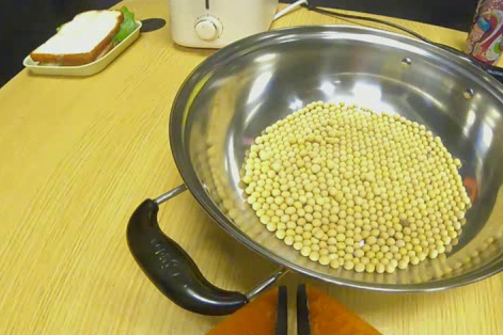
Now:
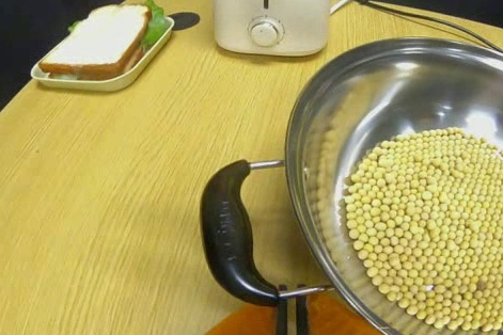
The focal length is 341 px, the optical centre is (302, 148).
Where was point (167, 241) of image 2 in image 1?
[106, 175]
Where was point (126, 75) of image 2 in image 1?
[97, 62]
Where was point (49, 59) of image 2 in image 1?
[39, 50]
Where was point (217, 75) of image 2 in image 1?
[169, 64]
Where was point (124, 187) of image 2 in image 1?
[83, 140]
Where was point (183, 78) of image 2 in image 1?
[142, 67]
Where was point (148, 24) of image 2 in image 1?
[120, 25]
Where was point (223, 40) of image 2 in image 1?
[176, 36]
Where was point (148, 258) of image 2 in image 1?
[91, 187]
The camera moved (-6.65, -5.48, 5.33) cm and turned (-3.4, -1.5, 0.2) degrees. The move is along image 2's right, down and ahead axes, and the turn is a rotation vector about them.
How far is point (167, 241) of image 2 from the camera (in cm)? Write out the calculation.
Match in image 1: (106, 175)
Lens distortion: too large to triangulate
Depth by eye ≈ 19.3 cm
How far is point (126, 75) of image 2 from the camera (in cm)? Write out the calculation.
Match in image 1: (97, 62)
Lens distortion: too large to triangulate
Depth by eye ≈ 27.6 cm
